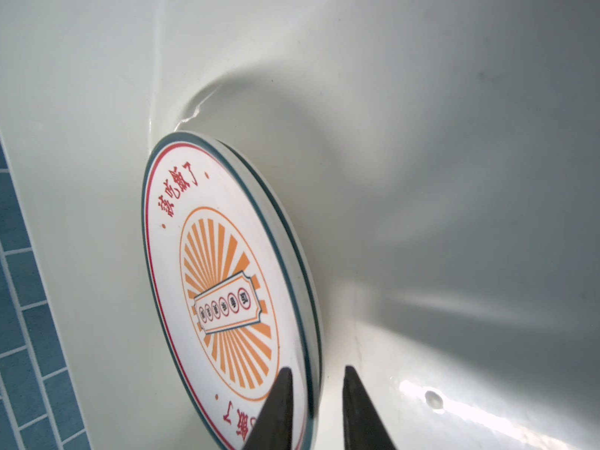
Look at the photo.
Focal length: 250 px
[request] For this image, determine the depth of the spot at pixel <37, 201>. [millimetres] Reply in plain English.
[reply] The distance from the camera to the spot at pixel <37, 201> is 170 mm.
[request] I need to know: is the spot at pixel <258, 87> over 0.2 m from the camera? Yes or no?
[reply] no
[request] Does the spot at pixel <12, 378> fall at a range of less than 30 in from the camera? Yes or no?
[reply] yes
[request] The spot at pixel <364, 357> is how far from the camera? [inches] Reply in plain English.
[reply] Relative to the camera, the spot at pixel <364, 357> sits at a depth of 4.3 in.
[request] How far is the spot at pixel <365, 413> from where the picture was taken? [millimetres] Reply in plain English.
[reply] The estimated depth of the spot at pixel <365, 413> from the camera is 67 mm.
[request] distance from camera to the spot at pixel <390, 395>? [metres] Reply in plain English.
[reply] The distance from the camera to the spot at pixel <390, 395> is 0.103 m.
